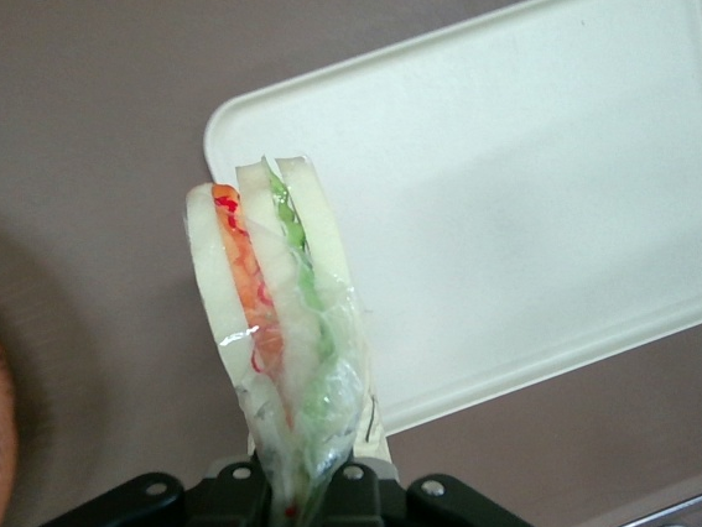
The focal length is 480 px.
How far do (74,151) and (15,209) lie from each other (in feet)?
0.191

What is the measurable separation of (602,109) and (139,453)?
430mm

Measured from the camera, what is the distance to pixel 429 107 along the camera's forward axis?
0.345m

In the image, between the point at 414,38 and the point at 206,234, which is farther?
the point at 414,38

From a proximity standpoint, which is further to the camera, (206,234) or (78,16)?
(78,16)

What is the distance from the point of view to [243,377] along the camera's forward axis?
13.9cm

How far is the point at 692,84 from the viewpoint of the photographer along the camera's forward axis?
359mm

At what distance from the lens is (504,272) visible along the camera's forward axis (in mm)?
362

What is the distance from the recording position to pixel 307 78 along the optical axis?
0.336m

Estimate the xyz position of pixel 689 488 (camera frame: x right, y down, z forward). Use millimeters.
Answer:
(285, 189, 397)

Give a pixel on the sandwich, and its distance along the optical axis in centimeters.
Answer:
(281, 327), 14.4 centimeters

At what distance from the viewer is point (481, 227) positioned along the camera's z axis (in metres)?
0.357

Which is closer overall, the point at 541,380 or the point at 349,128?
the point at 349,128

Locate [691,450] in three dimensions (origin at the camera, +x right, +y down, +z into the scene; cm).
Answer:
(28.4, 15.6, 39.4)

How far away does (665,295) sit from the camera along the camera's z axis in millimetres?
376

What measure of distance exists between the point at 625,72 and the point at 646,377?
23.7 centimetres

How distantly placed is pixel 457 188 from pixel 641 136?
14.4 cm

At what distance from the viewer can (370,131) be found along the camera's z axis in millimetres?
343
